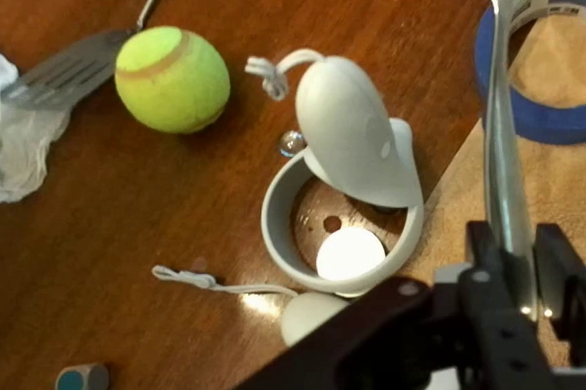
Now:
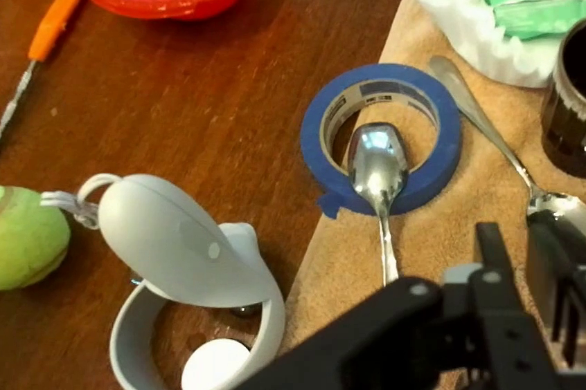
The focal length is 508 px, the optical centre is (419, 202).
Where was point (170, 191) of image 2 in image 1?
[364, 82]
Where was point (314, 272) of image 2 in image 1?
[457, 186]
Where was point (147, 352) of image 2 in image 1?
[287, 222]
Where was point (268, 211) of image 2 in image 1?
[419, 110]
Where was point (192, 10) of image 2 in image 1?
out of view
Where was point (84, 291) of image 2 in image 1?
[235, 148]
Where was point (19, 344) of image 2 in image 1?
[175, 184]
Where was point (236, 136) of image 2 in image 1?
[398, 20]
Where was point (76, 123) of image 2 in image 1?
out of view
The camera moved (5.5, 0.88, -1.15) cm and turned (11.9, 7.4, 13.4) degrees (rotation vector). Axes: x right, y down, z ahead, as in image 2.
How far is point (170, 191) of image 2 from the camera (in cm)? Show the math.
Match in image 1: (364, 82)
Lens distortion: small
Corrected for the turn = (364, 82) rotated by (-11.9, -7.4, -13.4) degrees = (284, 211)
Disparity in x = 284 - 170 = 114 px
Pixels from centre = 284 - 419 = -135 px
Depth = (focal length × move right - pixels from centre × move ahead) / disparity = (508 × 5.5 - (-135) × (-1.15)) / 114 = (2794 - 155.25) / 114 = 2638.75 / 114 = 23.1 cm
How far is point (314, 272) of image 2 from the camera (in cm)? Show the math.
Match in image 1: (457, 186)
Lens distortion: small
Corrected for the turn = (457, 186) rotated by (-11.9, -7.4, -13.4) degrees = (399, 291)
Disparity in x = 399 - 314 = 85 px
Pixels from centre = 399 - 419 = -20 px
Depth = (focal length × move right - pixels from centre × move ahead) / disparity = (508 × 5.5 - (-20) × (-1.15)) / 85 = (2794 - 23) / 85 = 2771 / 85 = 32.6 cm
